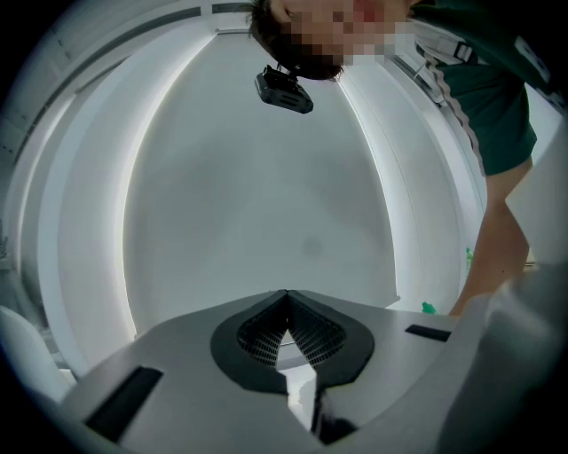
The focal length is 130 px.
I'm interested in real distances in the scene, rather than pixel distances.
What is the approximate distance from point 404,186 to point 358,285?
0.966 ft

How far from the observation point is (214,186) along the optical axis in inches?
10.76

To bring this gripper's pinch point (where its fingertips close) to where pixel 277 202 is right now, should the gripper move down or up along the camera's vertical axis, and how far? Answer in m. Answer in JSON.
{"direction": "up", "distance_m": 0.111}

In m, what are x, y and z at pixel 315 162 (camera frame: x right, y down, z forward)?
(0.079, -0.171, 0.324)

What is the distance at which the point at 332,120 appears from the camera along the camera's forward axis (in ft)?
1.188

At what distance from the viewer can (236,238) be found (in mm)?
271

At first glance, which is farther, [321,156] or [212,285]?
[321,156]

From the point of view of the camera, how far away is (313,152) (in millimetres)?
329

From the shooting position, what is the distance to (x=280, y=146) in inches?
12.41

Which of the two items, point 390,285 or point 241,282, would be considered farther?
point 390,285

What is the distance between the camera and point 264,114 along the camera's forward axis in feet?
1.061

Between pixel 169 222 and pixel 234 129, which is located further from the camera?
pixel 234 129

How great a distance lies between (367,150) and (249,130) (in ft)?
1.200

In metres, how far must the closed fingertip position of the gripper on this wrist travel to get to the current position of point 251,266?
0.181

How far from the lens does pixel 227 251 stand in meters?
0.265

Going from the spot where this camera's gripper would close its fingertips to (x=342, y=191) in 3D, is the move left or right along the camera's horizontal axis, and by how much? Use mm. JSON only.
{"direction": "right", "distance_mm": 139}

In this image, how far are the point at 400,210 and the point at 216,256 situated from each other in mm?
482

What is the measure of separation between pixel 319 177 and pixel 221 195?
23.8 cm

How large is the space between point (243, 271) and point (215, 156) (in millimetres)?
278

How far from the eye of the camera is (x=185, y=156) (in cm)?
26.4

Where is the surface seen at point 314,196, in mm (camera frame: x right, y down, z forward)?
(70, -76, 311)

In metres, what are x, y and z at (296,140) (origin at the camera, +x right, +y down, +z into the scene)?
(0.032, -0.239, 0.327)

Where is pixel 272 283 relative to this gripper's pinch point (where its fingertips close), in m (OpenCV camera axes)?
(-0.034, 0.066, 0.166)

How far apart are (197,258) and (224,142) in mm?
287

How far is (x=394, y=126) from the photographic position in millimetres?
268
